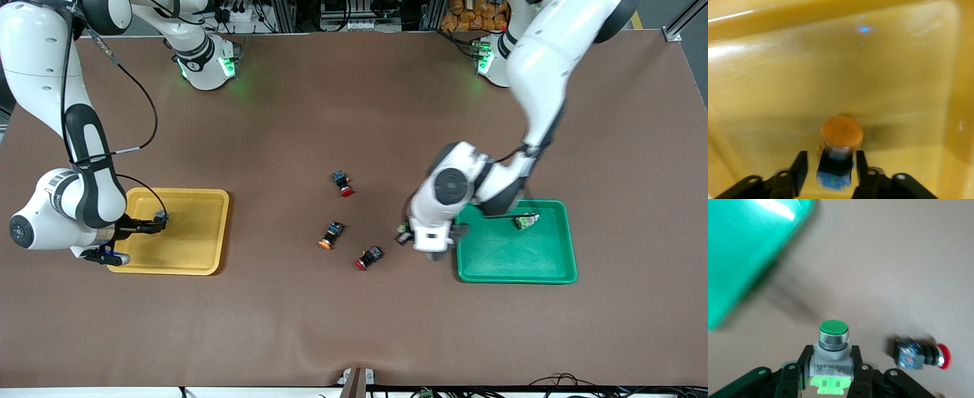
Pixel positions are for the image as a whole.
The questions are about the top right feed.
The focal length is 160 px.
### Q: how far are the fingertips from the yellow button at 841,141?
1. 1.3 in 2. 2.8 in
1. 1.3 in

